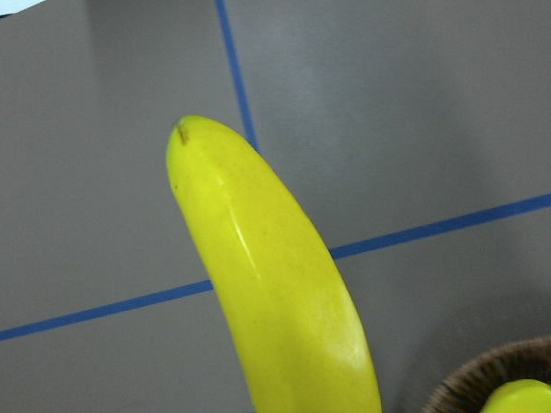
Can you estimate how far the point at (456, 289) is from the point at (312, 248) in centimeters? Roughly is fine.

25

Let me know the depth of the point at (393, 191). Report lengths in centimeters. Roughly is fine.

38

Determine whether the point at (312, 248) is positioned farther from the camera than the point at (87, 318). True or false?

false

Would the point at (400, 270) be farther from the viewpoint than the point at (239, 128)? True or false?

false

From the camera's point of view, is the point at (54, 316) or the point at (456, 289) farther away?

point at (54, 316)

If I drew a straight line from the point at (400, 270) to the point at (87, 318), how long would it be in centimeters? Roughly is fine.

32

